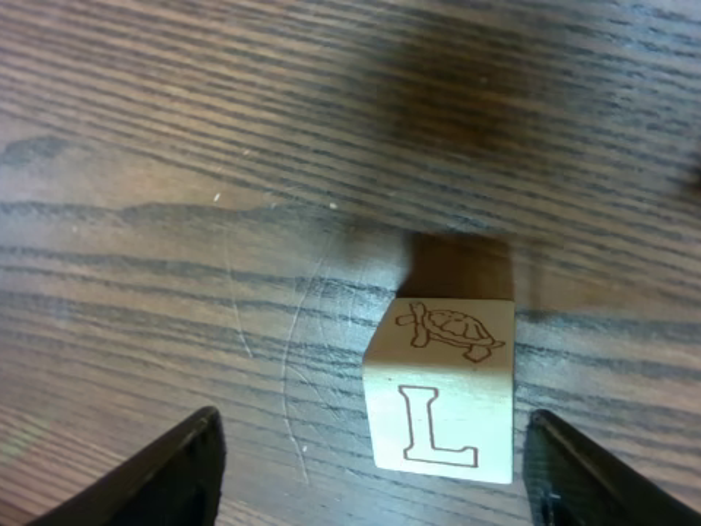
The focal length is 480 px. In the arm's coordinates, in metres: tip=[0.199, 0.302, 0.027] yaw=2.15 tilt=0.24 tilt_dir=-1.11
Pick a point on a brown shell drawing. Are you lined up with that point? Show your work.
Brown shell drawing: pixel (453, 328)
Going straight down, the gripper lands at: (378, 414)
Error right in the picture ≈ 0.013 m
Error up in the picture ≈ 0.014 m
Picture right, in the arm's axes = (cos(yaw), sin(yaw)) = (cos(2.15), sin(2.15)) = (-0.547, 0.837)
Picture up, in the arm's axes = (-sin(yaw), cos(yaw)) = (-0.837, -0.547)
Move = error right × picture right + error up × picture up = 0.013 × (-0.547, 0.837) + 0.014 × (-0.837, -0.547) = (-0.019, 0.003) m
New position = tip + move = (0.199, 0.302) + (-0.019, 0.003) = (0.180, 0.305) m
Length of the move = √((-0.019)² + 0.003²) = 0.019 m
Lined up (within 0.02 m)? 0.019 < 0.02, so yes
